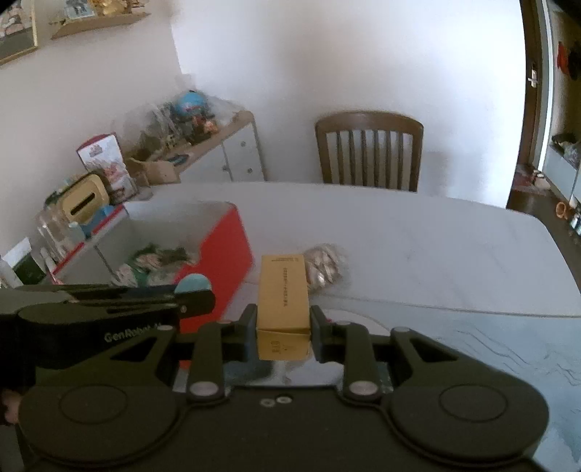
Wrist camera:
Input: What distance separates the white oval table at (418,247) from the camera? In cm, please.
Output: about 39.2 centimetres
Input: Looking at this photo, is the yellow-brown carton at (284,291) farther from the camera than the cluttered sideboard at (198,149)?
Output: no
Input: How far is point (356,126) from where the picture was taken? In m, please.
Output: about 0.988 metres
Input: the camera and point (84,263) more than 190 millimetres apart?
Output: yes
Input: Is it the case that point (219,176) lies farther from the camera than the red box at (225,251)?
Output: yes
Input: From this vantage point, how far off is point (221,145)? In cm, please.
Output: about 97.2 centimetres
